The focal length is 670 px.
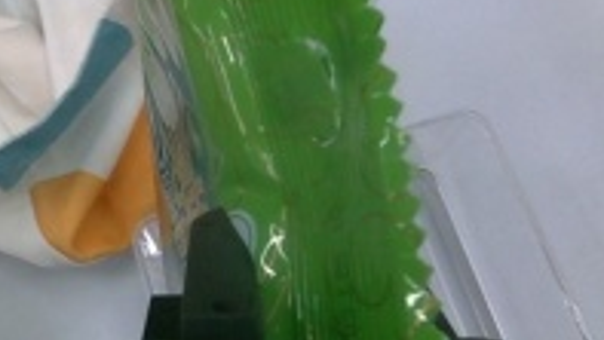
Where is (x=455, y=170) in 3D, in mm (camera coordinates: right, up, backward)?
(79, -1, -363)

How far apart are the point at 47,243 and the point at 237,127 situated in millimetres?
236

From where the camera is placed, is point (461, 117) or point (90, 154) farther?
point (461, 117)

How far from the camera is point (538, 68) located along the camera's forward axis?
382 mm

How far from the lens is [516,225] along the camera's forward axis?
35.6 centimetres

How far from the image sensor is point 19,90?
1.086 feet

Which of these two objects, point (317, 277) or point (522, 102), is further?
point (522, 102)

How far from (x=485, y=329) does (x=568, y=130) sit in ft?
0.380

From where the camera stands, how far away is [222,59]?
0.091 meters

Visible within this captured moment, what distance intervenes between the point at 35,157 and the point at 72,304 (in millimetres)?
89

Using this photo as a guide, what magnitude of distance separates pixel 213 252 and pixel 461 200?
0.941ft

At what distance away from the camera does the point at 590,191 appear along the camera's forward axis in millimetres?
364

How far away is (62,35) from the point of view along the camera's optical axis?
32.4cm

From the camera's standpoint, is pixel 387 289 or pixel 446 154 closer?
pixel 387 289

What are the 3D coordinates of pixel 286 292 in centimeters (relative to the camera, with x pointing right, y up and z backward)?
(-0.2, -1.6, -8.5)

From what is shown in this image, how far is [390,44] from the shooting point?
381mm

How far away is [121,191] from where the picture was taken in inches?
12.16

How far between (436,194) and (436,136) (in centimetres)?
3.2

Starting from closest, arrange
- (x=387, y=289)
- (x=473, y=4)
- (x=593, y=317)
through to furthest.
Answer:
1. (x=387, y=289)
2. (x=593, y=317)
3. (x=473, y=4)

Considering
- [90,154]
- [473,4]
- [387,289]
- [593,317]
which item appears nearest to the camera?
[387,289]

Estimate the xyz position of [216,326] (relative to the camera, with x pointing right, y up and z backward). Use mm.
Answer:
(-10, -19, -77)

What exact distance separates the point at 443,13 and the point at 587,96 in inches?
3.48

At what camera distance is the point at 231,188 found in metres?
0.090
